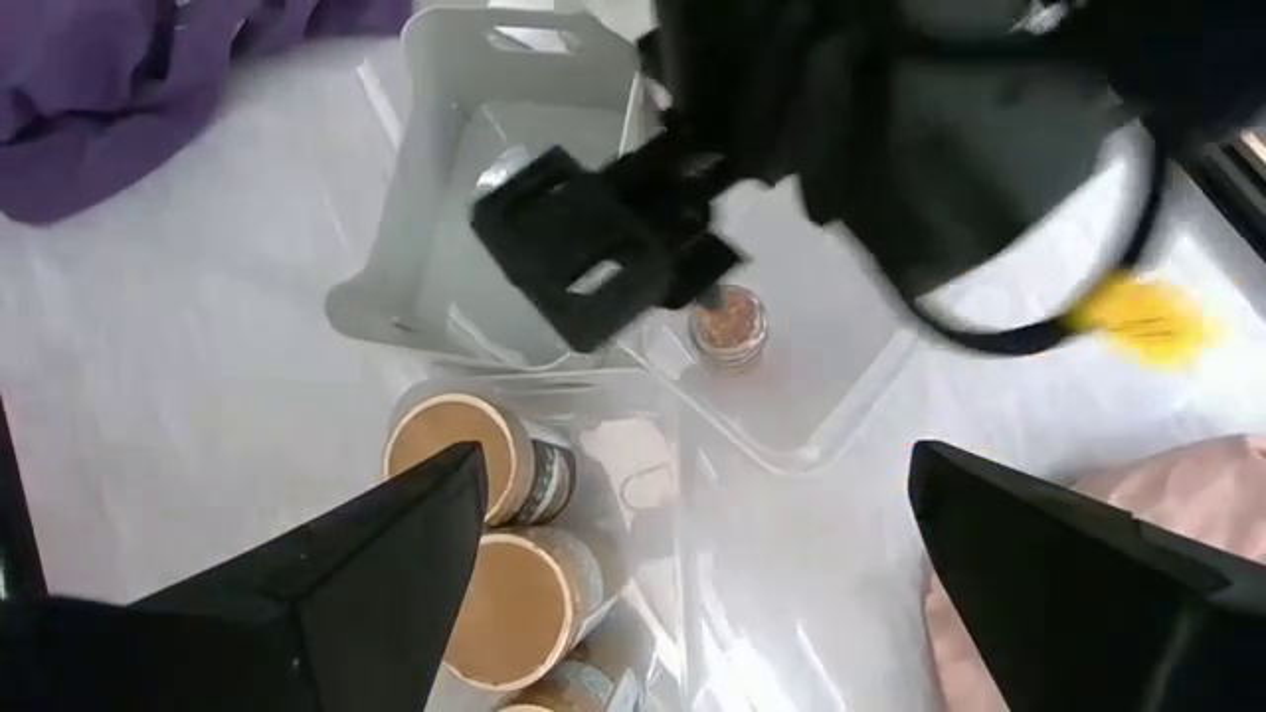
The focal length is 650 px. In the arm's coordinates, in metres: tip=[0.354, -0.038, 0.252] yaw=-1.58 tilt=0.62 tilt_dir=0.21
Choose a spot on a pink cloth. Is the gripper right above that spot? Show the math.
Pink cloth: pixel (1193, 491)
Going straight down, the gripper lands at: (737, 502)
Error right in the image ≈ 0.198 m
Error up in the image ≈ 0.003 m
Image right, in the arm's axes = (cos(yaw), sin(yaw)) = (cos(-1.58), sin(-1.58)) = (-0.009, -1.000)
Image up, in the arm's axes = (-sin(yaw), cos(yaw)) = (1.000, -0.009)
Move = error right · image right + error up · image up = 0.198 · (-0.009, -1.000) + 0.003 · (1.000, -0.009) = (0.001, -0.198) m
Target = tip + move = (0.354, -0.038) + (0.001, -0.198) = (0.355, -0.236) m
Distance to move = √(0.001² + (-0.198)²) = 0.198 m
Lined up (within 0.02 m)? 0.198 ≥ 0.02, so no
